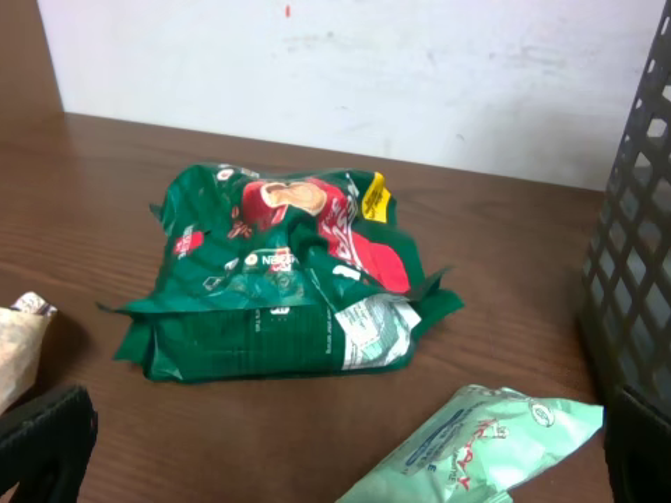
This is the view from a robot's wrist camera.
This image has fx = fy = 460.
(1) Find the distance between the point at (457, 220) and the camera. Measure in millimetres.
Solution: approx. 508mm
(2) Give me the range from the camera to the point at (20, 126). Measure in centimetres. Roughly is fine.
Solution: approx. 62cm
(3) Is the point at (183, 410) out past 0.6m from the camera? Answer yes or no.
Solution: no
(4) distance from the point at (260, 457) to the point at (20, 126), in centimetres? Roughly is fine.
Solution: approx. 62cm
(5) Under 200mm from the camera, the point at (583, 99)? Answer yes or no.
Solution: no
